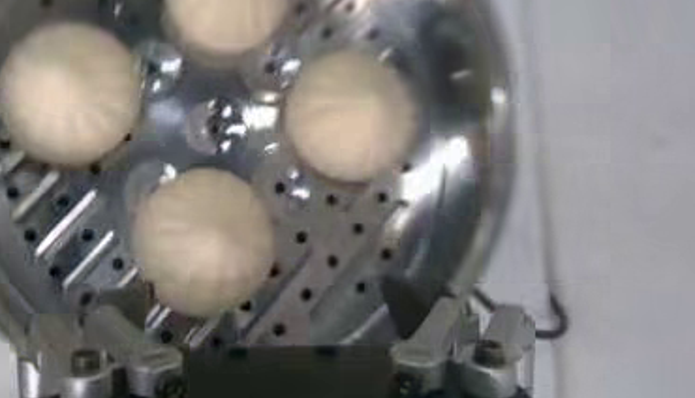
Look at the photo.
**Question:** Which of these is closer to the viewer: the spot at pixel (x=220, y=64) or the spot at pixel (x=536, y=359)?
**Answer:** I'd say the spot at pixel (x=220, y=64).

**Question:** The spot at pixel (x=425, y=205) is how far from the camera?
**Answer:** 0.370 metres.

**Question:** Depth estimate for the spot at pixel (x=605, y=216), please.
**Answer:** 0.594 metres from the camera.

**Question:** Range to the spot at pixel (x=79, y=190)?
**Answer:** Roughly 0.326 metres.

**Question:** how far apart the spot at pixel (x=605, y=216) and the spot at pixel (x=549, y=308)
**Answer:** I get 0.102 metres.

